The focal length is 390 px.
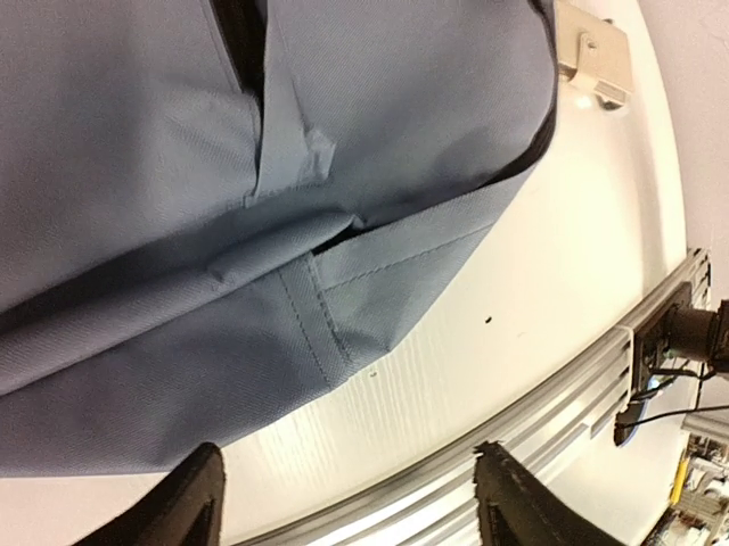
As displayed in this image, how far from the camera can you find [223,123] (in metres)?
0.122

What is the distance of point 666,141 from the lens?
38.5 cm

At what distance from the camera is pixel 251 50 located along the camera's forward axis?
12.2cm

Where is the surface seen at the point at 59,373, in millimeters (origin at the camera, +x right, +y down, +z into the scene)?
(-106, 39, 108)

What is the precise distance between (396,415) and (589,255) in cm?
21.7

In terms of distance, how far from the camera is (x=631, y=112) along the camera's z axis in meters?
0.332

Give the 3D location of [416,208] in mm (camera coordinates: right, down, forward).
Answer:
(27, -25, 166)

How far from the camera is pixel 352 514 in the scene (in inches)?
7.79

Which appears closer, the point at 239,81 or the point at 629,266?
the point at 239,81

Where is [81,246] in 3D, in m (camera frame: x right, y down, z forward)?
(-0.096, -0.007, 0.113)

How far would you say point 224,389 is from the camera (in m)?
0.134

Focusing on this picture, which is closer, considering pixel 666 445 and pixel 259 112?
pixel 259 112

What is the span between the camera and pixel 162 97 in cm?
11.1

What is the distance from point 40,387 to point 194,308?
0.068 meters

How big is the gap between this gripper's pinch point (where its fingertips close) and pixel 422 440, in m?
0.150

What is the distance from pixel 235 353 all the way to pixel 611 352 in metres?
0.336

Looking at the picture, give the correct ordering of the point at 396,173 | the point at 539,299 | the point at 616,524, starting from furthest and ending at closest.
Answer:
the point at 616,524
the point at 539,299
the point at 396,173

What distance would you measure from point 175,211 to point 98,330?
0.052 m

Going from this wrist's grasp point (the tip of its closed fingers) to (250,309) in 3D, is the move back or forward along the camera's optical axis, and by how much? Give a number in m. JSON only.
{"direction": "forward", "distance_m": 0.051}

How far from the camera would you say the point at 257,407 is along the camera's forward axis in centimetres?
13.8

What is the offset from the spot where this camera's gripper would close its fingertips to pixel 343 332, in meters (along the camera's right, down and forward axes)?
(-0.005, -0.024, 0.067)

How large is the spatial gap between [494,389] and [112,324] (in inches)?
9.25

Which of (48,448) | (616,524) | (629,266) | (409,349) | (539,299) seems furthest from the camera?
(616,524)

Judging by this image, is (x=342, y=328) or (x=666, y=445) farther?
(x=666, y=445)

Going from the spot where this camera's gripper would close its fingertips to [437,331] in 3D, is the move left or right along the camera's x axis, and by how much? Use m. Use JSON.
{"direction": "right", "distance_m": 0.049}

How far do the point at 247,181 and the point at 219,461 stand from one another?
94mm

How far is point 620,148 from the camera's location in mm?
317
